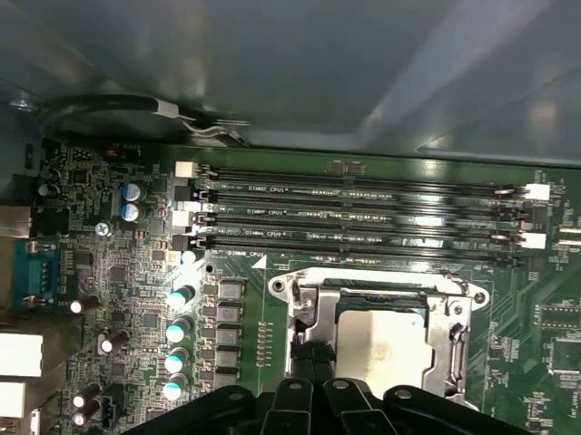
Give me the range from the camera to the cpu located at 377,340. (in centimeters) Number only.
16.1

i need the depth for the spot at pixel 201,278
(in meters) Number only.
0.168

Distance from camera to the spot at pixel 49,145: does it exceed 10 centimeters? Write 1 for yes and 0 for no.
1

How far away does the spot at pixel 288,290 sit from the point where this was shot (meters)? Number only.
0.166

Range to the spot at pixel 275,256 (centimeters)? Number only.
16.8

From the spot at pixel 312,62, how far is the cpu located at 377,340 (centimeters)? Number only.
12.4

